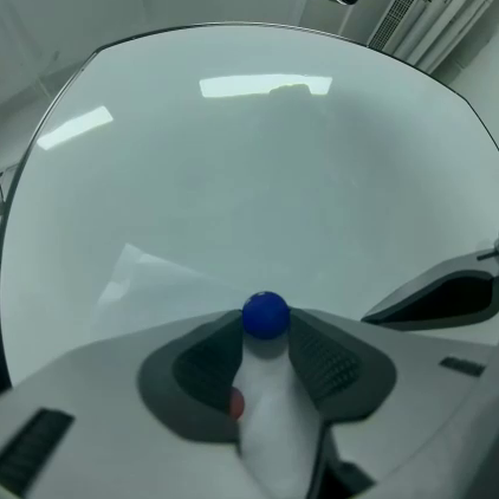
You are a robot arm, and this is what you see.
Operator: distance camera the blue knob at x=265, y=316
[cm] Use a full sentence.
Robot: The blue knob at x=265, y=316 has a depth from the camera of 10 centimetres.
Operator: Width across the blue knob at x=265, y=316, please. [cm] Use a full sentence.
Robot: The blue knob at x=265, y=316 has a width of 3 centimetres.
